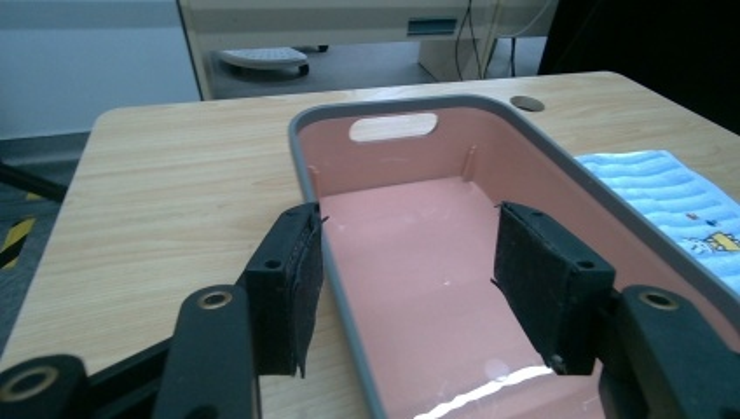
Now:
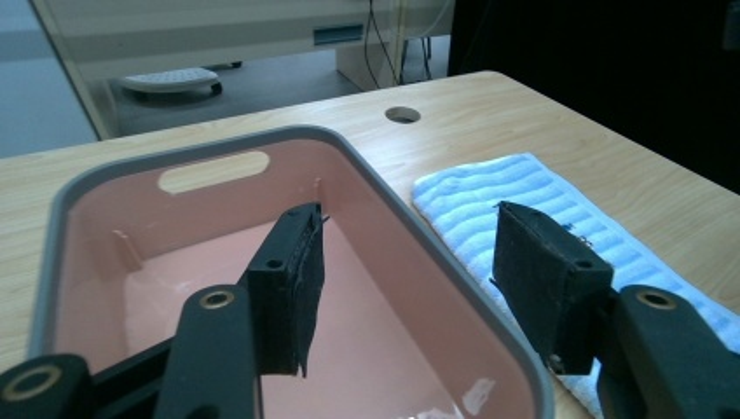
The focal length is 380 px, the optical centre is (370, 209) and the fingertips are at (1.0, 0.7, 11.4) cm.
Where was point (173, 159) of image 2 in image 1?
[367, 110]
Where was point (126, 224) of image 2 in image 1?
[319, 161]
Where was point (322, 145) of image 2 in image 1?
[487, 115]
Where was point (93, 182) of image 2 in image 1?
[310, 119]
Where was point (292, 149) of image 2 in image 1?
[458, 115]
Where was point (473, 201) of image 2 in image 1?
[614, 187]
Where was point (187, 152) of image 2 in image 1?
[380, 105]
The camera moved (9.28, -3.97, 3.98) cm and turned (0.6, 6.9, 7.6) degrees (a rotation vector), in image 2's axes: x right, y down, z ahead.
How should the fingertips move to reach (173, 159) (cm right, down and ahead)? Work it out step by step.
In image 1: (367, 110)
Lens distortion: small
Corrected for the turn = (367, 110) rotated by (-0.6, -6.9, -7.6) degrees = (308, 118)
Disparity in x = 308 − 173 = 135 px
Pixels from centre = 308 − 370 = -62 px
Depth = (focal length × move right − pixels from centre × move ahead) ÷ disparity = (380 × 9.28 − (-62) × 3.98) ÷ 135 = (3526.4 − (-246.76)) ÷ 135 = 3773.16 ÷ 135 = 27.9 cm
Right of the camera = (x − centre x) × depth ÷ focal length = (173 − 370) × 27.9 ÷ 380 = -14.5 cm
Down from the camera = (y − centre y) × depth ÷ focal length = (159 − 209) × 27.9 ÷ 380 = -3.7 cm
Offset = (right, down, depth) − fingertips = (-14.5, -3.7, 27.9) − (1.0, 0.7, 11.4) = (-15.5, -4.4, 16.5) cm
Would closing now pinch that exact spot? no
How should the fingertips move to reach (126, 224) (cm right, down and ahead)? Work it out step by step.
In image 1: (319, 161)
Lens distortion: small
Corrected for the turn = (319, 161) rotated by (-0.6, -6.9, -7.6) degrees = (266, 174)
Disparity in x = 266 − 126 = 140 px
Pixels from centre = 266 − 370 = -104 px
Depth = (focal length × move right − pixels from centre × move ahead) ÷ disparity = (380 × 9.28 − (-104) × 3.98) ÷ 140 = (3526.4 − (-413.92)) ÷ 140 = 3940.32 ÷ 140 = 28.1 cm
Right of the camera ≈ -18.2 cm
Down from the camera ≈ 1.1 cm
Offset = (right, down, depth) − fingertips = (-18.2, 1.1, 28.1) − (1.0, 0.7, 11.4) = (-19.2, 0.4, 16.7) cm
Would closing now pinch that exact spot? no
